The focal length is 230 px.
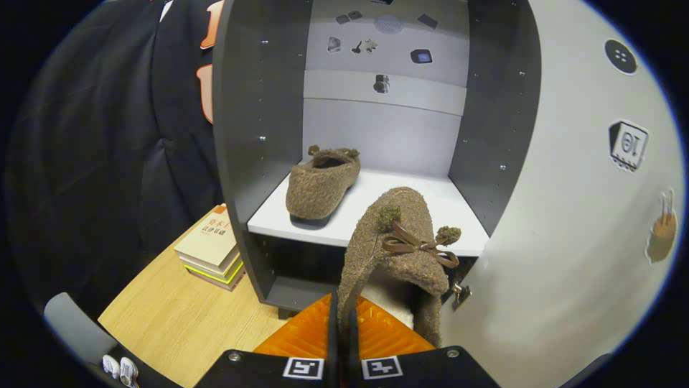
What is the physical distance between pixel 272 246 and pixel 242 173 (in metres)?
0.176

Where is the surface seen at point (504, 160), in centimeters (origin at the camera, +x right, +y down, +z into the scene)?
(22.5, -5.5, 27.4)

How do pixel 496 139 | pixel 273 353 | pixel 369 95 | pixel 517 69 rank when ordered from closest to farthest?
pixel 273 353
pixel 517 69
pixel 496 139
pixel 369 95

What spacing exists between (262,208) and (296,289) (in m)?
0.185

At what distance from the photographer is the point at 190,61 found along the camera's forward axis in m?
0.619

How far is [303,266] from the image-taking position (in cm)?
44.0

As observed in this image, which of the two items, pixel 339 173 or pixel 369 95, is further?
pixel 369 95

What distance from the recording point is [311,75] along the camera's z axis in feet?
1.465

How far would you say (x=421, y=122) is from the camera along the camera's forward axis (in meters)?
0.473

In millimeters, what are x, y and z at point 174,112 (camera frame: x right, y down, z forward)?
(-688, -385, 718)

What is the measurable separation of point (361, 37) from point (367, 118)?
0.215 meters

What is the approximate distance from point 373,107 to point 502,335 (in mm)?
504

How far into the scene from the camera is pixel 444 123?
1.523ft

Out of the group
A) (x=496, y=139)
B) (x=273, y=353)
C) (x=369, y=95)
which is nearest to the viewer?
(x=273, y=353)

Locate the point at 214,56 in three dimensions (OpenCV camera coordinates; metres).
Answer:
(-0.136, -0.167, 0.177)

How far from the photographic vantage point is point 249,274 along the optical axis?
1.073ft

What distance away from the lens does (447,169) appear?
0.517 metres

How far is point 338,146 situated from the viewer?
531 millimetres

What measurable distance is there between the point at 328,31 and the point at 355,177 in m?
0.373

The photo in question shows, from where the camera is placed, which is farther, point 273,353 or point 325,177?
point 325,177

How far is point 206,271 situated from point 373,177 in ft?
1.480

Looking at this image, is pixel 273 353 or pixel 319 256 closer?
pixel 273 353

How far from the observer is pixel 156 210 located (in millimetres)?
789
